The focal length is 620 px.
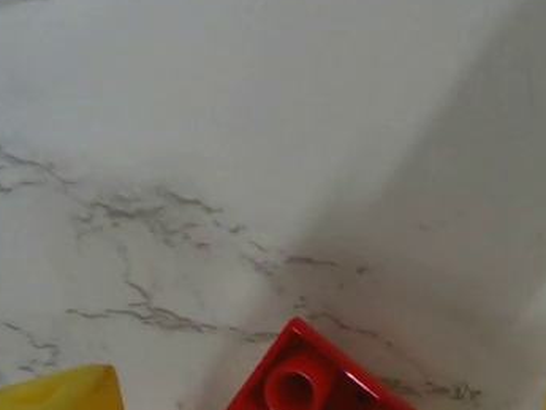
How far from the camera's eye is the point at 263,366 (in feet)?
0.345

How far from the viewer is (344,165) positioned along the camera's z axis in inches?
4.69

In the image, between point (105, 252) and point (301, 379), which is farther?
point (105, 252)

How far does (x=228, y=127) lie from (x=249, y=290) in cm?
3.3

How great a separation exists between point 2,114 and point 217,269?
6.1 centimetres

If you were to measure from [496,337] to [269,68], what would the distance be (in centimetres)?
6.7

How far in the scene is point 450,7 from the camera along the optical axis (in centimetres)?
11.2

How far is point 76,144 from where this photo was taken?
13.8 cm

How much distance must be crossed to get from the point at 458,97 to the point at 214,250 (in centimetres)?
5.7

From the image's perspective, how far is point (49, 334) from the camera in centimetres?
14.1

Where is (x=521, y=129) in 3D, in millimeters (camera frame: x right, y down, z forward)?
(45, -14, 109)

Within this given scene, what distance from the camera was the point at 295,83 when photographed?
122 millimetres

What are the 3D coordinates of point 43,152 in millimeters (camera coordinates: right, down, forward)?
(-50, -12, 140)

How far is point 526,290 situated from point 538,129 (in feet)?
0.096

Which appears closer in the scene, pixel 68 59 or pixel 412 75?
pixel 412 75

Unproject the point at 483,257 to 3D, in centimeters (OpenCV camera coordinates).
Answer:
(3.8, 1.0, 11.2)

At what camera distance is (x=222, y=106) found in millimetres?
127

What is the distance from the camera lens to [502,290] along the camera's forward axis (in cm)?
11.1

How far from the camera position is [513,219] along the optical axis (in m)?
0.110

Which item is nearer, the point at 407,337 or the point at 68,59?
the point at 407,337

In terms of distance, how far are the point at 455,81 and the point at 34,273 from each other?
0.322ft
